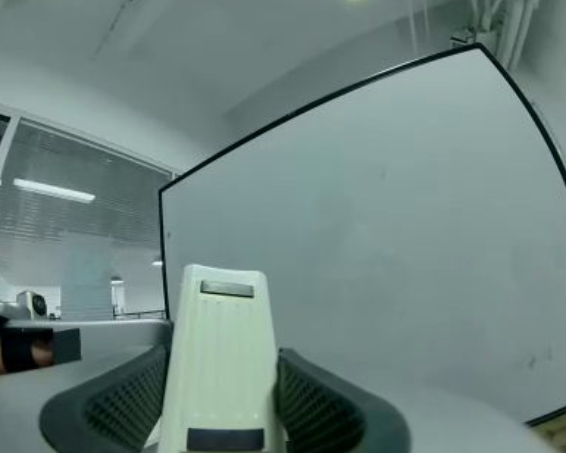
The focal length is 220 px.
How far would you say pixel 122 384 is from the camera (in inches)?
1.87

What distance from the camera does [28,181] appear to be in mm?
719

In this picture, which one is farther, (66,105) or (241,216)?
(66,105)

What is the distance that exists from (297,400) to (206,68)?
2.995 meters

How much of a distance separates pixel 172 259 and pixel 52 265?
0.807m

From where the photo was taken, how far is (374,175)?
20.57 inches

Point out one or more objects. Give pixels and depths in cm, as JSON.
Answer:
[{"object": "eraser", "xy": [222, 372], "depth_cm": 8.2}, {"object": "whiteboard", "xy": [374, 252], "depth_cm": 49.0}]

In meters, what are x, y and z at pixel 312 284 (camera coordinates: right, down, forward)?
(0.072, 0.136, 0.526)

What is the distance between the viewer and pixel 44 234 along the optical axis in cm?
76.0

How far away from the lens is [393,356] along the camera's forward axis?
0.427 m

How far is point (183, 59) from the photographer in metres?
1.989

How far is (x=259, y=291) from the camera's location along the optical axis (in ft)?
0.372

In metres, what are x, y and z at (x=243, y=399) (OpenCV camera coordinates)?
(-0.013, 0.072, 0.077)

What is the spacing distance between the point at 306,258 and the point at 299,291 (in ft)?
0.275

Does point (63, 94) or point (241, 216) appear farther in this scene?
point (63, 94)

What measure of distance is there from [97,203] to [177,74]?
1.927 metres

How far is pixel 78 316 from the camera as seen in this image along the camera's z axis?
2.666 ft

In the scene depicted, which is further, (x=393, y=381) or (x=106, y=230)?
(x=106, y=230)
